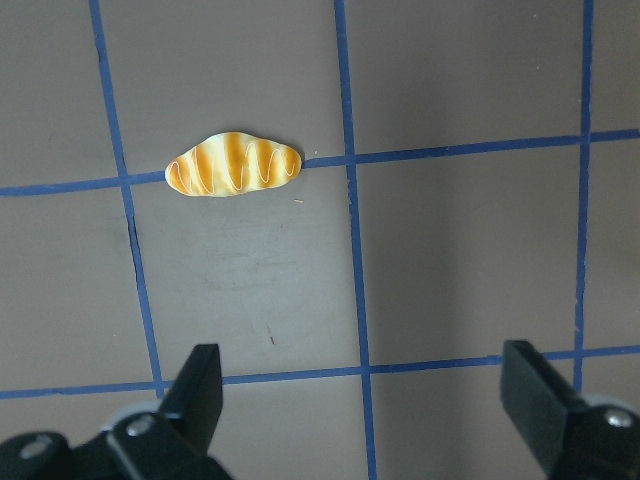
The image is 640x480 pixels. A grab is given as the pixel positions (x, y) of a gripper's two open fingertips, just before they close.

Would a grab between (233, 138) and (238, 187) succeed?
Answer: No

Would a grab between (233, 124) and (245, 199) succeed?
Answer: Yes

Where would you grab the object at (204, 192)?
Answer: [[232, 122], [237, 203]]

